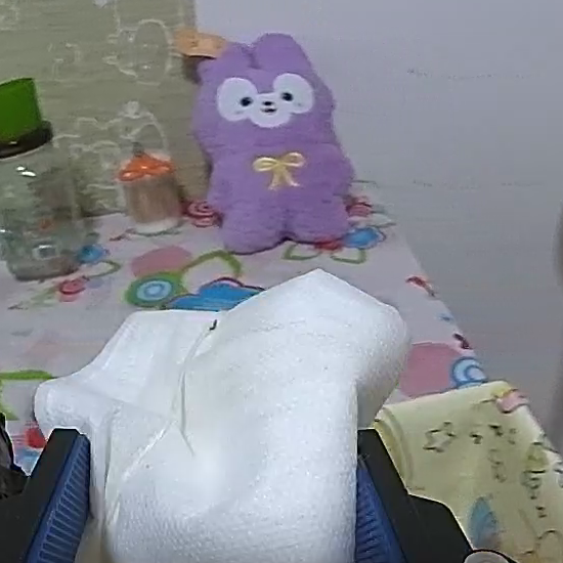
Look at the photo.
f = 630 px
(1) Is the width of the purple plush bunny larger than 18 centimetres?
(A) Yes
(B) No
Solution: B
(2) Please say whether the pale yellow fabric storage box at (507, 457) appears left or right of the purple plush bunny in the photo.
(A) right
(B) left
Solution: A
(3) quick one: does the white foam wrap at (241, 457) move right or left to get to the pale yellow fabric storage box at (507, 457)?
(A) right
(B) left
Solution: A
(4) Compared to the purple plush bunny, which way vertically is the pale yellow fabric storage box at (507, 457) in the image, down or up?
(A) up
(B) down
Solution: B
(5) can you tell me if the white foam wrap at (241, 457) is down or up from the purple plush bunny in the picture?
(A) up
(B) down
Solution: B
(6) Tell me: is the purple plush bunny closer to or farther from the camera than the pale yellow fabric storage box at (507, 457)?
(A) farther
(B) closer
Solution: A
